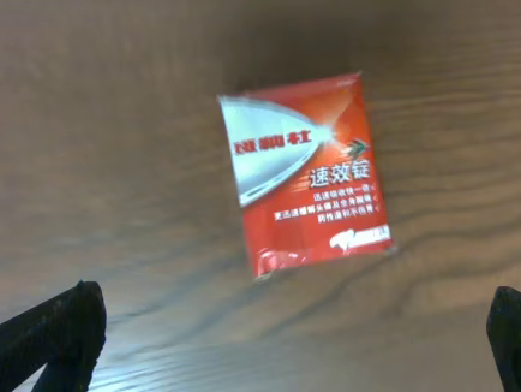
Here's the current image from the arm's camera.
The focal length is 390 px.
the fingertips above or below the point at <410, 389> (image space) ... above
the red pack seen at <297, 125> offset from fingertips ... 0 cm right, 2 cm up, 10 cm forward
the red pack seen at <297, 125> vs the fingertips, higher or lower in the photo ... higher
